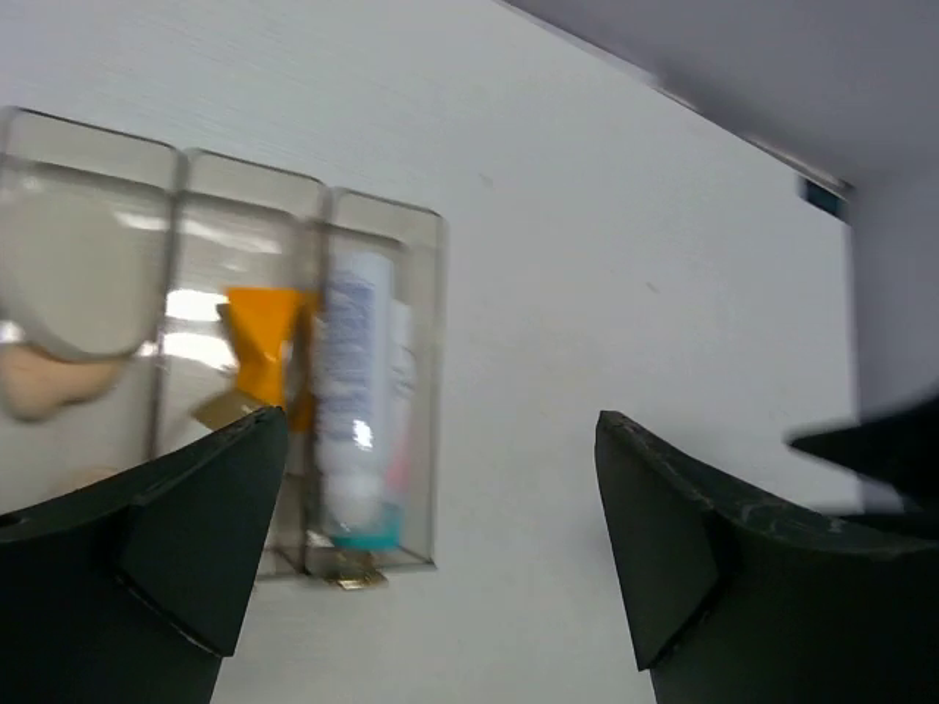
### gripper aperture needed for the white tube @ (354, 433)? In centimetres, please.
~3.9 centimetres

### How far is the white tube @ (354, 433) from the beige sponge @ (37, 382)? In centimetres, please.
~15.5 centimetres

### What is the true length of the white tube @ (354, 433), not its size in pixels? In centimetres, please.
~15.7 centimetres

